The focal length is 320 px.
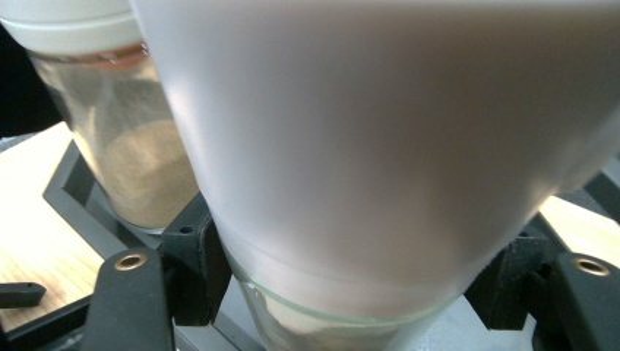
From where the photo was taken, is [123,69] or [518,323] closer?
[518,323]

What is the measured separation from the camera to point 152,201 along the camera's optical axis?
155 mm

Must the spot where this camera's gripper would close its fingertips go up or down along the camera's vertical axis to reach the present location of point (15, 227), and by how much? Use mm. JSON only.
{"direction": "down", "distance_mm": 46}

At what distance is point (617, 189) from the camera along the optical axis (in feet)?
0.47

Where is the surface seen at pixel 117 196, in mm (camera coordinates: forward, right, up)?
(155, -94, -11)

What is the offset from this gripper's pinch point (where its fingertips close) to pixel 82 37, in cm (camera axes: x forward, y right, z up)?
(-1.2, -8.1, 5.1)

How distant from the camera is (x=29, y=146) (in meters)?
0.40

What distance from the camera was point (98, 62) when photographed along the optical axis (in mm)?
108

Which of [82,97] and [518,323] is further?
[82,97]

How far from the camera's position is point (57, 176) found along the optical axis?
0.595 feet

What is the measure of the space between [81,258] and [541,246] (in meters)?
0.36

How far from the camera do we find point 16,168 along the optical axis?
0.37 m

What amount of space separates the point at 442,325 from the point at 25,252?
36.8cm

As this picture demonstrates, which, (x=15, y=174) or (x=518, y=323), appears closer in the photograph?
(x=518, y=323)

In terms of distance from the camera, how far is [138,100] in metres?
0.12

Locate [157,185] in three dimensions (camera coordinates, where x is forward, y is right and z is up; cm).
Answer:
(15.0, -7.2, -0.5)

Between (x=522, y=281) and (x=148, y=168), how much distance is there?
143mm

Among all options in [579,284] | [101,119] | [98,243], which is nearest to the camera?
[579,284]

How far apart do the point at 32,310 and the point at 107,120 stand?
24.9 cm

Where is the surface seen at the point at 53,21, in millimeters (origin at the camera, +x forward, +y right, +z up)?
(97, -79, 47)

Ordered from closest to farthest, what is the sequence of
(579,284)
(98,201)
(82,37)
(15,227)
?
(579,284) < (82,37) < (98,201) < (15,227)

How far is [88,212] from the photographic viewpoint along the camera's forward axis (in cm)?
16.5

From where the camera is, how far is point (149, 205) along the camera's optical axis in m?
0.16

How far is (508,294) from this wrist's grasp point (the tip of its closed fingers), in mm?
59

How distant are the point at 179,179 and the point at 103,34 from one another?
70 mm

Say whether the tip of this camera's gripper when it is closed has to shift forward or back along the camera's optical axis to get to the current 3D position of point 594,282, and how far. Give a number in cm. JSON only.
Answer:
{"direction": "back", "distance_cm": 5.6}
